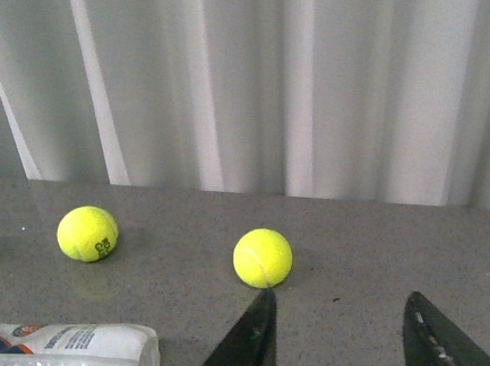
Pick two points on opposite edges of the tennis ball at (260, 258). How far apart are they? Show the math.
Real size: about 6.6 cm
Endpoints: (233, 258), (292, 258)
Size in pixels = 292 - 233 = 59 px
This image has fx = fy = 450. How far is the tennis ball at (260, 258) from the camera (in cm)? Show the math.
Depth = focal length * real size / size in pixels = 450 * 6.6 / 59 = 50.3 cm
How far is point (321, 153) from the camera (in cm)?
67.4
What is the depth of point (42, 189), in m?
0.726
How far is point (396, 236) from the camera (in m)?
0.625
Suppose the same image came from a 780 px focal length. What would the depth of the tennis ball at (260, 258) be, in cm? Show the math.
Depth = focal length * real size / size in pixels = 780 * 6.6 / 59 = 87.3 cm
